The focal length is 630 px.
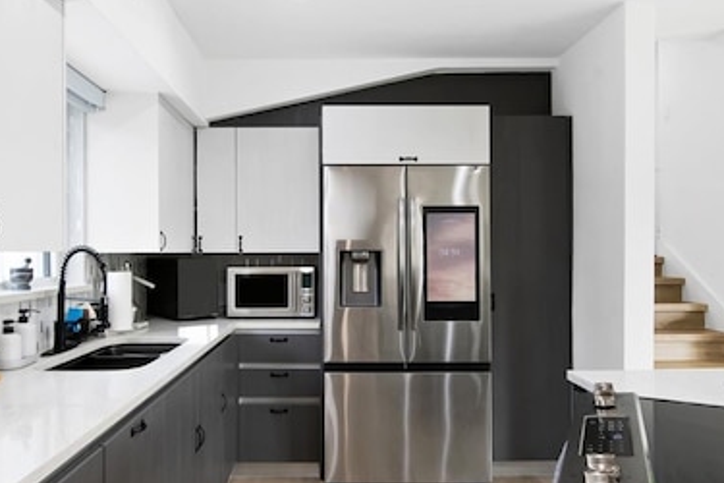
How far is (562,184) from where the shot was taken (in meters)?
3.82

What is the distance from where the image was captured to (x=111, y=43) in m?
2.44

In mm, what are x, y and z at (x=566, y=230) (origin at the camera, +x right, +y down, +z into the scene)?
(1214, -58, 3808)

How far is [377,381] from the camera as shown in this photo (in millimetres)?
3540

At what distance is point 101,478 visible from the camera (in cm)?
148

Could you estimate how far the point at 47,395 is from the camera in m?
1.69

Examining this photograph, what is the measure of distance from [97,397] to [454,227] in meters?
2.37

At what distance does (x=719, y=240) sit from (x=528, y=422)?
2.14 metres

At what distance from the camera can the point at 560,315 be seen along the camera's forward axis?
3.78m

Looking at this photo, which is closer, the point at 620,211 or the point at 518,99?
the point at 620,211

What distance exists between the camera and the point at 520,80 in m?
4.32

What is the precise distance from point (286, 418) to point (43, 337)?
153cm

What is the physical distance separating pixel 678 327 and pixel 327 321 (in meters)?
2.75

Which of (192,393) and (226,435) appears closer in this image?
(192,393)

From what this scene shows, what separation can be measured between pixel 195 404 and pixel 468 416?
167 cm

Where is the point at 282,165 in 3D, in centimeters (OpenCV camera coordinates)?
(-52, -49, 403)

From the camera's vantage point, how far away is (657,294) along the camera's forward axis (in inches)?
192

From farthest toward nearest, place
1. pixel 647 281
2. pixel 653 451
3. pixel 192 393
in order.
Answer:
pixel 647 281
pixel 192 393
pixel 653 451

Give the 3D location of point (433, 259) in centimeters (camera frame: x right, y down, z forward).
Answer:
(40, 11, 359)

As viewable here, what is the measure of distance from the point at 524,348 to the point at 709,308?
72.1 inches

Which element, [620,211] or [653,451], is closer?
[653,451]

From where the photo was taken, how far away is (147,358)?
8.88 feet

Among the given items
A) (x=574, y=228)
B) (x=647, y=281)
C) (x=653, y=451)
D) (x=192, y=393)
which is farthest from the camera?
(x=574, y=228)
